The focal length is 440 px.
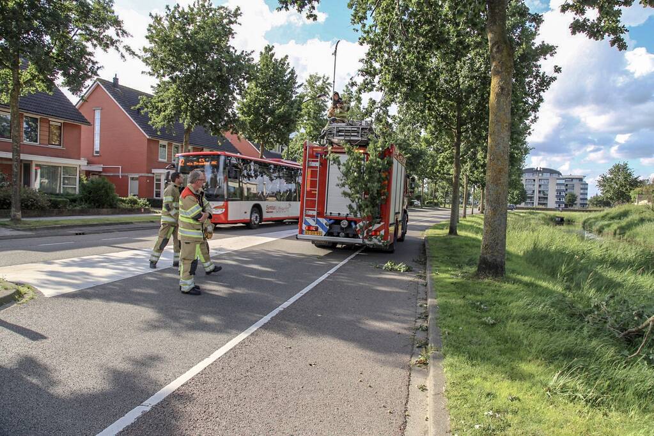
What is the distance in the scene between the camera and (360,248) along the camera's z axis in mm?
13664

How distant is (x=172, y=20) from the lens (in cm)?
2064

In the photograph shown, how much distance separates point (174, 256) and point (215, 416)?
19.3 ft

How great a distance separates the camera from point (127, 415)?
3162 mm

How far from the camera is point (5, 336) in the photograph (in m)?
4.55

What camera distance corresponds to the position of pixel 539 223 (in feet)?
84.7

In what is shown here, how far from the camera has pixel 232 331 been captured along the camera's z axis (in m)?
5.13

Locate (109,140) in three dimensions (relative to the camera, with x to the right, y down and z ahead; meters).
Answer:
(-17.64, -6.33, 35.50)

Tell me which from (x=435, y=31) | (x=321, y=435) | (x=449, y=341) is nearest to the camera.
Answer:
(x=321, y=435)

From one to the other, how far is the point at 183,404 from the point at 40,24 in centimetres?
1465

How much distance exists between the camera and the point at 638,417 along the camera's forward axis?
3426 millimetres

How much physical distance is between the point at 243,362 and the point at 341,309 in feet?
7.69

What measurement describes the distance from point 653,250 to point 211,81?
18.5 metres

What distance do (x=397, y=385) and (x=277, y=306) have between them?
2720mm

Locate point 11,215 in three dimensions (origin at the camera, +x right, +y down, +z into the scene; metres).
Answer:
(-11.40, -0.09, 15.83)

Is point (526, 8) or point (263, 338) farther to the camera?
point (526, 8)

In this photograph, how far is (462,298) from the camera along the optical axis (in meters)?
6.85

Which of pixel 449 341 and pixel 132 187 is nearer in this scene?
pixel 449 341

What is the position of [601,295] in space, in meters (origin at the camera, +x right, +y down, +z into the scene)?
(5.00, 1.42, 7.98)

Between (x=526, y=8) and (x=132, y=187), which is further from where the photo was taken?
(x=132, y=187)

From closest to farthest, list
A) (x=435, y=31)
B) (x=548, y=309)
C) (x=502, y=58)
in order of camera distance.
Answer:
(x=548, y=309) → (x=502, y=58) → (x=435, y=31)

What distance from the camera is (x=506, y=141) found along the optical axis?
8.05m

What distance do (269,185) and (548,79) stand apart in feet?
40.6
